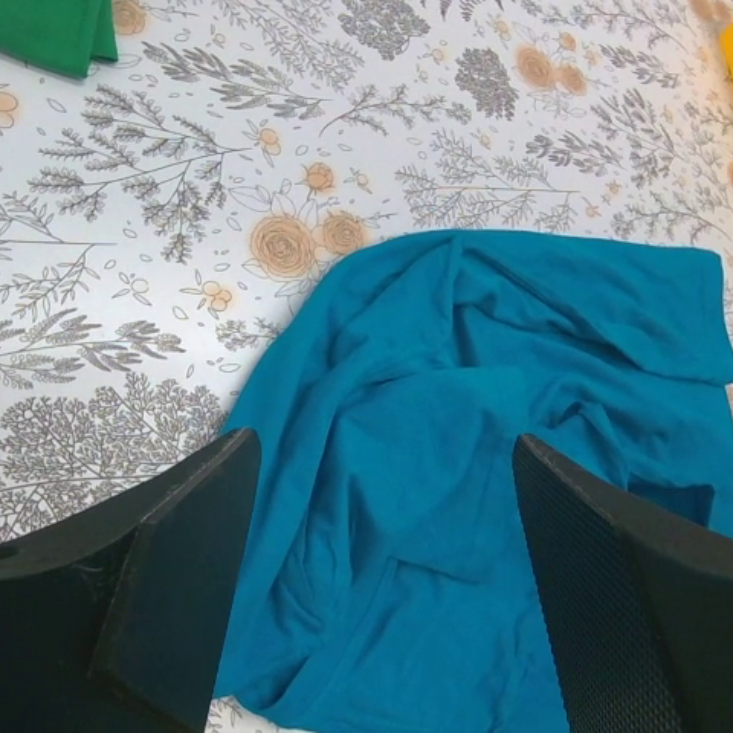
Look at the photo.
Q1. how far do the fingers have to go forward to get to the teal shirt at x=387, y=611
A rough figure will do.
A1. ~3cm.

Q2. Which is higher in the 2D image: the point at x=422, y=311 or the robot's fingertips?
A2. The point at x=422, y=311.

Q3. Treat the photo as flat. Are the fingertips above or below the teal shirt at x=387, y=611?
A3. Above.

